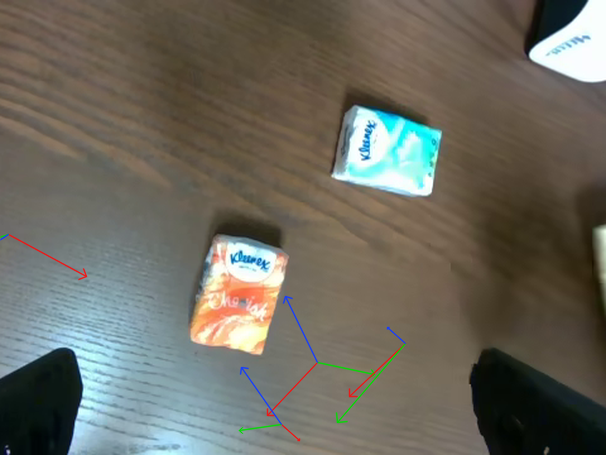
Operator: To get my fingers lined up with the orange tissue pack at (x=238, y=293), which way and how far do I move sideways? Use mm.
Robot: left 23
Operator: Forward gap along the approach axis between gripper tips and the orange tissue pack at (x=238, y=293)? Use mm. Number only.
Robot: 162
